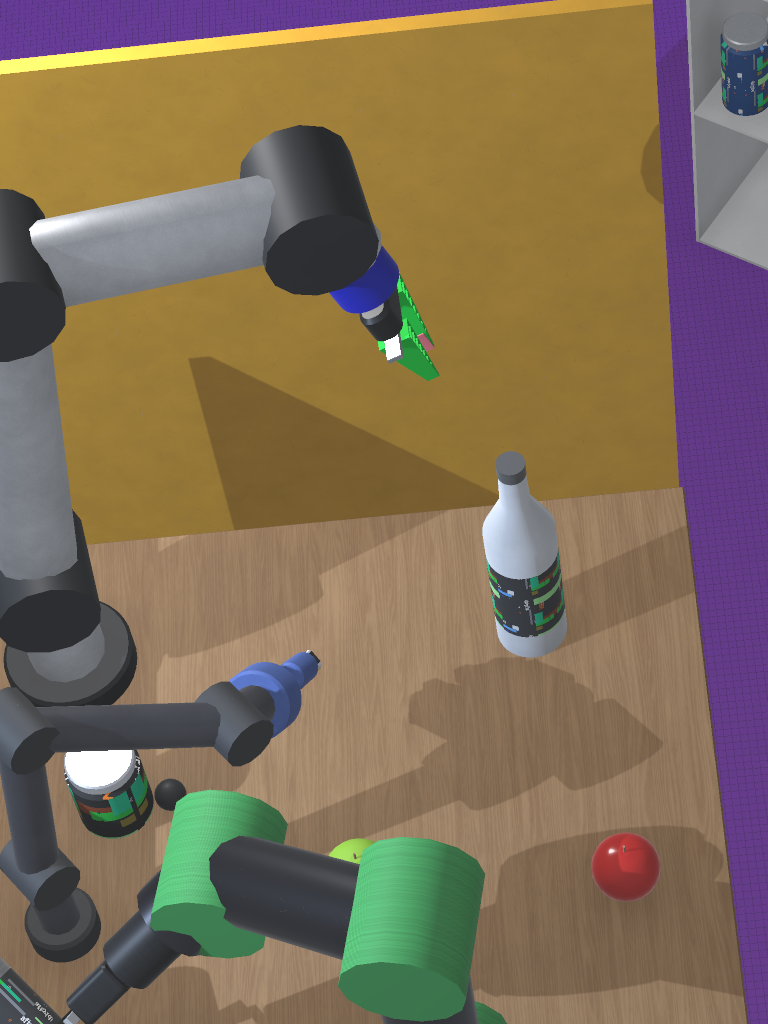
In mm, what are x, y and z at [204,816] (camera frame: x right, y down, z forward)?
(-166, 281, 2705)

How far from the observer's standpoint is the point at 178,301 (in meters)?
3.432

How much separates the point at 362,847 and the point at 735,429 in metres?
1.461

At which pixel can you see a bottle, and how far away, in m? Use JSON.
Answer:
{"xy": [523, 565], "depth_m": 3.011}

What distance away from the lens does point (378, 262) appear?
279.9 centimetres

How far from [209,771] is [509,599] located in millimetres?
370

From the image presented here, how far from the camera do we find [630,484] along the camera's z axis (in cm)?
375.8

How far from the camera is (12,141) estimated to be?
126.08 inches

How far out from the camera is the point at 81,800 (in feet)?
9.909

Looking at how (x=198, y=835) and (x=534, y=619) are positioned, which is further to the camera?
(x=534, y=619)

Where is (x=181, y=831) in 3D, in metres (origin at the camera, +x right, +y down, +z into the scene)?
(-0.187, 0.295, 2.709)

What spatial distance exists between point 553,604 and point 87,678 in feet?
1.673

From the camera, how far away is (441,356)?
3533 mm

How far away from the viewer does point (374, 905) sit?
245.5 centimetres

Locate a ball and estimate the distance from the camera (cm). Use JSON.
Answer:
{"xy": [169, 793], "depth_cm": 306.7}

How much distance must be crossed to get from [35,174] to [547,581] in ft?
2.427

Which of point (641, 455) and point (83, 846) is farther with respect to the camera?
point (641, 455)

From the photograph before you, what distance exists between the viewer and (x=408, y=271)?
3.403m

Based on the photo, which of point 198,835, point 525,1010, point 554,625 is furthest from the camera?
point 554,625
